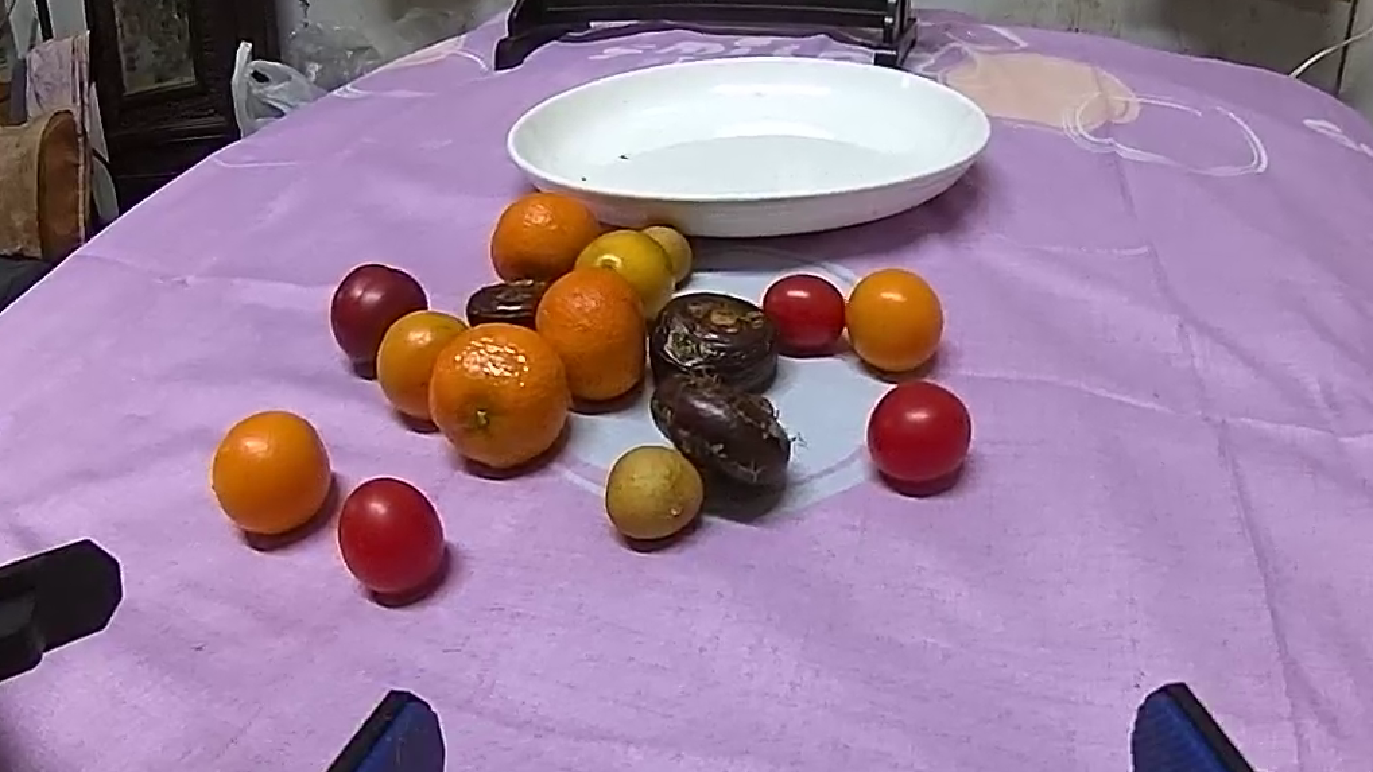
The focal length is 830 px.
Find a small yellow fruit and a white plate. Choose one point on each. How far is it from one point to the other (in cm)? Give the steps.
Small yellow fruit: pixel (656, 495), depth ≈ 21.4 cm
White plate: pixel (709, 148), depth ≈ 45.2 cm
Gap across the image ≈ 18.8 cm
Depth gap = 45.2 − 21.4 = 23.8 cm
Straight-line distance = √(gap across the image² + depth gap²) = √(18.8² + 23.8²) = 30.3 cm
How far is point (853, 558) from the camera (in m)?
0.222
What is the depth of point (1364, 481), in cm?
23.5
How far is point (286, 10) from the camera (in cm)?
134.5
